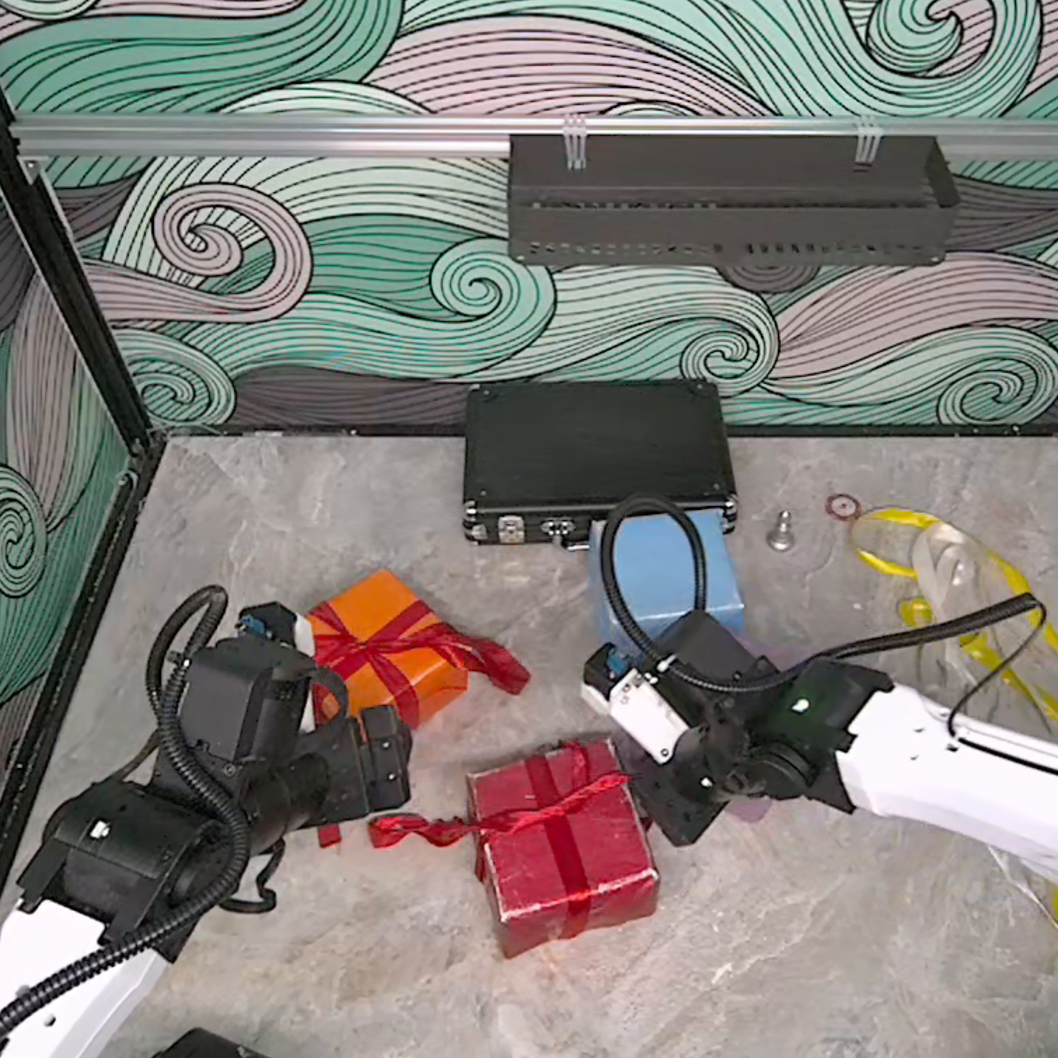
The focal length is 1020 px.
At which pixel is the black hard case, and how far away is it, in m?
(568, 458), 1.161 m
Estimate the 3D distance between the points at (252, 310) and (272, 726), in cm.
71.6
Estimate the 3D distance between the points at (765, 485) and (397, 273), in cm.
48.4
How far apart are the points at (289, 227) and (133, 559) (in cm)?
39.9
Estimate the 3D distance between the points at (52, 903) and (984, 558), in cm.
94.2
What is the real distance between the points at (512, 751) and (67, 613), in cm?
53.4
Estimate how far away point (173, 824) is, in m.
0.496
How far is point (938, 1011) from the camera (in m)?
0.820
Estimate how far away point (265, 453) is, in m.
1.225
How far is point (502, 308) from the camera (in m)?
1.160
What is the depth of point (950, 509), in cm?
117.0
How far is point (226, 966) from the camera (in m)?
0.841
